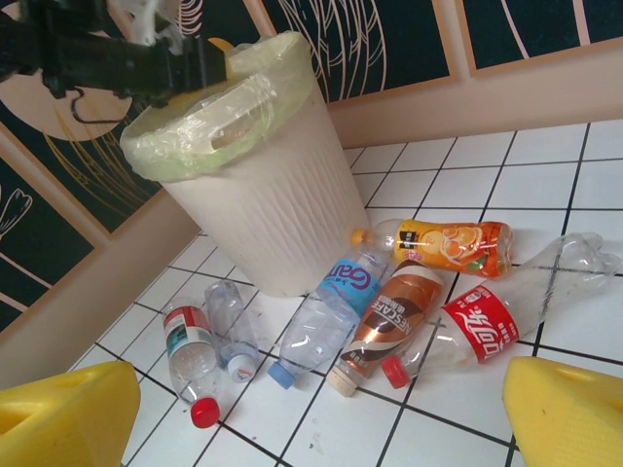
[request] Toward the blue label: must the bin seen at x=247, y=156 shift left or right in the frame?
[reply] Right
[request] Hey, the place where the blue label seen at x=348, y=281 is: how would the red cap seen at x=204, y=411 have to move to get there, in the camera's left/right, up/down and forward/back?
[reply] Right: 16.4 cm, up: 14.4 cm, forward: 2.0 cm
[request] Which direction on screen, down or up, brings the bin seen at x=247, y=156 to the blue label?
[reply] Down
